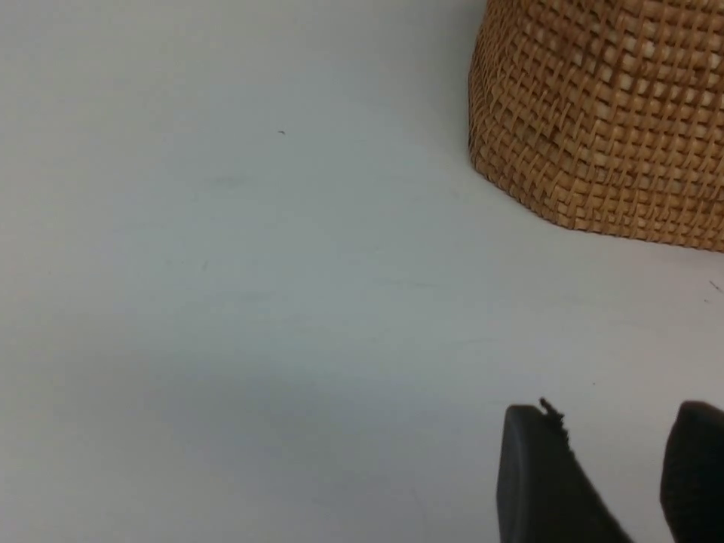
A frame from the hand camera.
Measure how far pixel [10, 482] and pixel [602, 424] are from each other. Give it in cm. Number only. 19.6
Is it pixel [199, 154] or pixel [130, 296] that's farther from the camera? pixel [199, 154]
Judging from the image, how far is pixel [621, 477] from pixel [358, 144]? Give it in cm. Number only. 20.0
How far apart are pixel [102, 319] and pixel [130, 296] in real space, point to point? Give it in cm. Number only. 1.4
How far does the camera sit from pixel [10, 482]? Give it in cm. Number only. 19.8
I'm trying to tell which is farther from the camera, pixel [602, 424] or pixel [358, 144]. pixel [358, 144]
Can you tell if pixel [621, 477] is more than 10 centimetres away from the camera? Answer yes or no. Yes.
